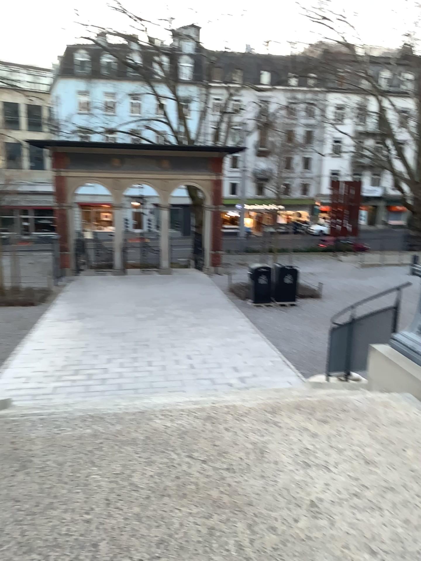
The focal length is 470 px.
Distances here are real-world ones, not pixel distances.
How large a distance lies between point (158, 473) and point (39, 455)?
73cm

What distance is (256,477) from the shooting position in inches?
101

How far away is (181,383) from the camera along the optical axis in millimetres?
3902

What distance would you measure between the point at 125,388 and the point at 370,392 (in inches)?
77.3

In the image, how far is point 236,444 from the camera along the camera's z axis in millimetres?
2887

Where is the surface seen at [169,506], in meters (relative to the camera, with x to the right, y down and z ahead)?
(-0.20, 1.15, 2.32)

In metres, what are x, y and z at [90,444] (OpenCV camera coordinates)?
(-0.73, 1.04, 2.85)

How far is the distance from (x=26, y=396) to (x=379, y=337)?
10.6ft

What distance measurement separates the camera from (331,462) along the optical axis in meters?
2.72

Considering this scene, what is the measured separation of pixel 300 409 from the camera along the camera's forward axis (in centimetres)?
335

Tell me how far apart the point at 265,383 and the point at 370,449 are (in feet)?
4.32

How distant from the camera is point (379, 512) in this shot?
2295 millimetres

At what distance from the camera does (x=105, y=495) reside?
2.38m

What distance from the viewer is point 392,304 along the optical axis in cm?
468

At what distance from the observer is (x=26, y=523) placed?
86.0 inches

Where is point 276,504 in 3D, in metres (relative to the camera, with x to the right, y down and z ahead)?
(0.34, 1.16, 2.35)
